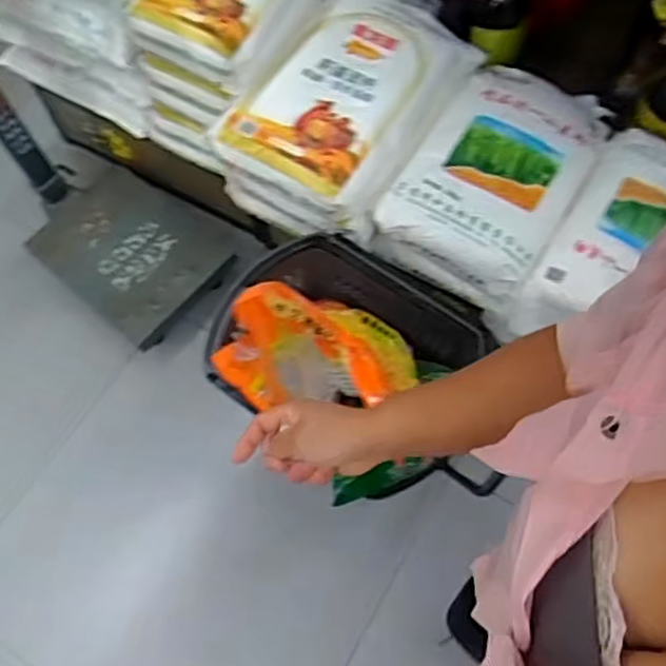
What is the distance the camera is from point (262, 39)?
1176 mm

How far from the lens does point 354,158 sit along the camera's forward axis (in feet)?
3.83

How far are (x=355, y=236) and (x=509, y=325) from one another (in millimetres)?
326

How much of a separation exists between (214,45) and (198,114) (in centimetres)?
19.3

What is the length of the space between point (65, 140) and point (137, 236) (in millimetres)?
412

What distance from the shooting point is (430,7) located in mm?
1267

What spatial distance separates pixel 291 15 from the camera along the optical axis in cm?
119.9

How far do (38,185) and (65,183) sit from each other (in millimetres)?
63

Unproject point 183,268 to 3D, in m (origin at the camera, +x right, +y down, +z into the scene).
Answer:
(-0.338, -0.147, 1.540)

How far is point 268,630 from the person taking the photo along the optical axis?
4.483ft

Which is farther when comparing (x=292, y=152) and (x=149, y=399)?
(x=149, y=399)

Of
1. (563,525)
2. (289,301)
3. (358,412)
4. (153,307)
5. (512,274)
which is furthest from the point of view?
(153,307)

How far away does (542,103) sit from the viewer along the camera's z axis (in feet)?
4.08

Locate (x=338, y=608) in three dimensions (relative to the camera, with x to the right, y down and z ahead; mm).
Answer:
(12, 558, 1374)

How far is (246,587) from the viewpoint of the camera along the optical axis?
139.9 centimetres

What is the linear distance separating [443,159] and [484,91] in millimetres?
147

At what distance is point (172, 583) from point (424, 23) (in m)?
1.21

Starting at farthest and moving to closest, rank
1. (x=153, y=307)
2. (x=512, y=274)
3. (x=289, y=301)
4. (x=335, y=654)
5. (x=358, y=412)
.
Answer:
1. (x=153, y=307)
2. (x=335, y=654)
3. (x=512, y=274)
4. (x=289, y=301)
5. (x=358, y=412)

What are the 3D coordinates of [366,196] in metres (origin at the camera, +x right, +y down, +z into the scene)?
(0.058, -0.238, 1.182)

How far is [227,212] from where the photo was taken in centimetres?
162.1

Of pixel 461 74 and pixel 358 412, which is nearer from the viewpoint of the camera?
pixel 358 412

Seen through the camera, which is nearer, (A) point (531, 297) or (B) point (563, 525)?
(B) point (563, 525)

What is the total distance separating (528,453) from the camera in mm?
359
